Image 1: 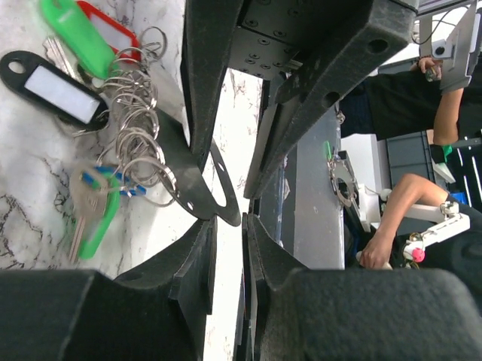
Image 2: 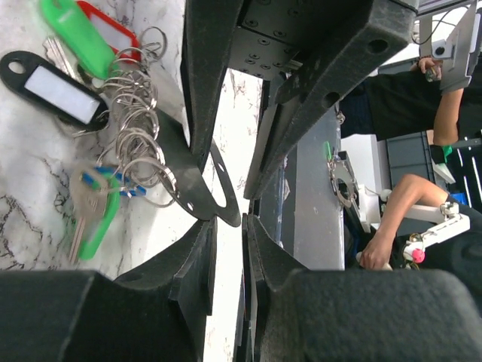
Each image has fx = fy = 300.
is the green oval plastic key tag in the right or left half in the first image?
Left
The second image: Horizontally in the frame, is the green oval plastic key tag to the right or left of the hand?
Left
